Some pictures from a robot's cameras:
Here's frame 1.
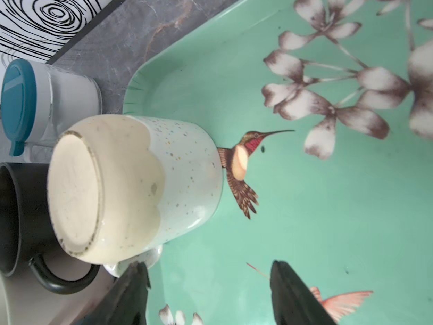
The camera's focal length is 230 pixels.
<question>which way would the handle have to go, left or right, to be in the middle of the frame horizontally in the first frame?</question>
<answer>Right</answer>
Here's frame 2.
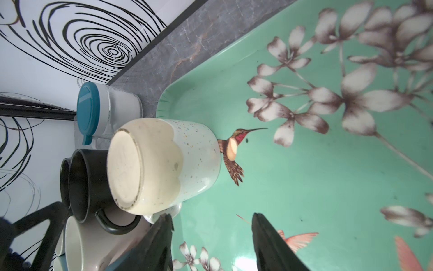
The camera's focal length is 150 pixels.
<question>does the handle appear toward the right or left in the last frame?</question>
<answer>Left</answer>
